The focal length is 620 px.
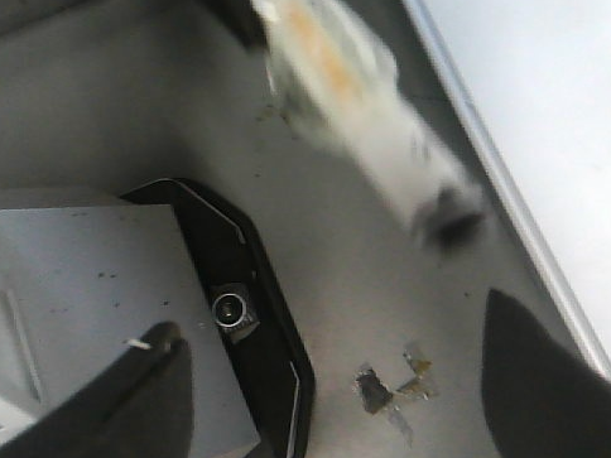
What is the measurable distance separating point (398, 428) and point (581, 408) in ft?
3.284

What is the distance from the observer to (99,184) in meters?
1.144

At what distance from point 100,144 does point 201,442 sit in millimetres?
634

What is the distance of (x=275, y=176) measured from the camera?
3.687 feet

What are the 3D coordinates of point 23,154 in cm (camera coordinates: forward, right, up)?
(116.3, -51.7, 13.8)

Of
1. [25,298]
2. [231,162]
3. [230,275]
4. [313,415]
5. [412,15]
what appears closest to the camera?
[412,15]

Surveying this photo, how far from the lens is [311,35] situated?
5.11 inches

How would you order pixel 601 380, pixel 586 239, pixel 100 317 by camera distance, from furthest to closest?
pixel 100 317, pixel 586 239, pixel 601 380

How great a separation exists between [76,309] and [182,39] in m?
0.696

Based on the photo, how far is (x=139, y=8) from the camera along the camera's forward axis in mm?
1194

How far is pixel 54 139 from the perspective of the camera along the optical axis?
1164 millimetres

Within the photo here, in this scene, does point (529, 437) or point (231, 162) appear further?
point (231, 162)

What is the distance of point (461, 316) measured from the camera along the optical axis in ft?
3.429

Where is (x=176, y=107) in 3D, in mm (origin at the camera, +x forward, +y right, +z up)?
(1160, -241, 226)

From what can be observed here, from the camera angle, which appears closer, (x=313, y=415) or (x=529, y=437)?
(x=529, y=437)

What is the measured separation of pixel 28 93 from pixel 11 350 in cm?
78.3

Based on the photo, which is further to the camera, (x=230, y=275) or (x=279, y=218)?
(x=279, y=218)

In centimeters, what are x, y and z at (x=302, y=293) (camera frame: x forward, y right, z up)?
(108.0, -0.5, -11.1)

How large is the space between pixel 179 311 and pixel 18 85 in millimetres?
651

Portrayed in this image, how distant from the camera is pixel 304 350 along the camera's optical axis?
3.447 ft

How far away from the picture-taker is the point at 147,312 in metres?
0.747

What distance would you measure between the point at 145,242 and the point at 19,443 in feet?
2.465

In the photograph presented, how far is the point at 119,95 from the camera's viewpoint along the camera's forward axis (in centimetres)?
117.1
